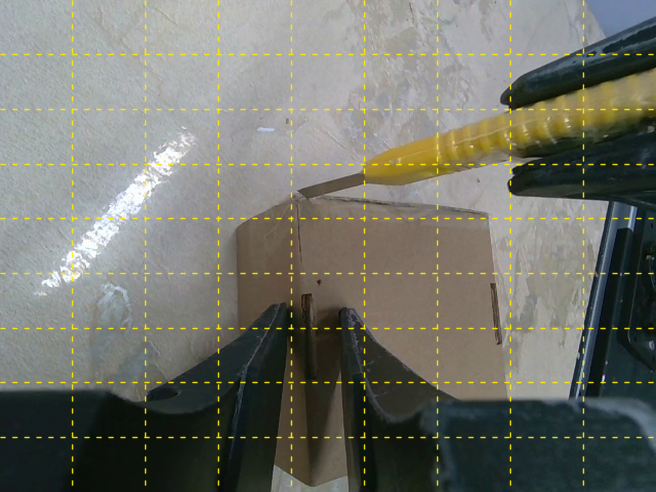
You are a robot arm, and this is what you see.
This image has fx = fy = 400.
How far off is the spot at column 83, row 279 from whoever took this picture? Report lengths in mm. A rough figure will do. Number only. 157
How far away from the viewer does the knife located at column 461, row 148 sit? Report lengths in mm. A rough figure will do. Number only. 93
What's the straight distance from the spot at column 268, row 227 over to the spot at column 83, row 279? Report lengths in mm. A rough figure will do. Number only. 76
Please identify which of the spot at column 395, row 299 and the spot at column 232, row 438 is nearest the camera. spot at column 232, row 438
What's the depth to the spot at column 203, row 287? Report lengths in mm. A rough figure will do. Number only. 182
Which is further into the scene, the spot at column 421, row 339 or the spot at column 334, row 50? spot at column 334, row 50
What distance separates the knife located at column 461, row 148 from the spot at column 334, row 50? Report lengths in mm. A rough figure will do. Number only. 181
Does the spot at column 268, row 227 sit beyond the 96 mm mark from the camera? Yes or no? Yes.
